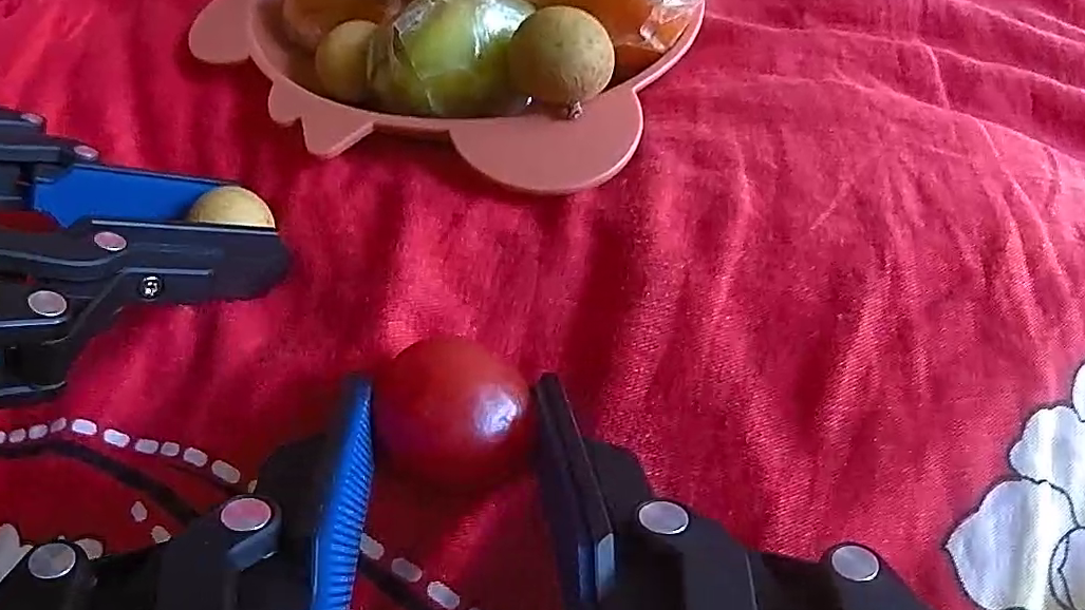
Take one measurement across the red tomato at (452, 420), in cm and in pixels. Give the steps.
Real span ~ 2.8 cm
Endpoints: (444, 337), (460, 489)
Span in the image = sqrt((460 - 444)**2 + (489 - 337)**2) = 153 px
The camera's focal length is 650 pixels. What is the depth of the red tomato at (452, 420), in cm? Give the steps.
Depth = focal length * real span / span in the image = 650 * 2.8 / 153 = 11.9 cm
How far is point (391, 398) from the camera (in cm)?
11.4
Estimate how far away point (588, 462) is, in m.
0.086
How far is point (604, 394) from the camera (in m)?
0.121
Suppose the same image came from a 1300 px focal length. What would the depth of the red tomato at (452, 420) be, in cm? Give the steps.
Depth = focal length * real span / span in the image = 1300 * 2.8 / 153 = 23.8 cm
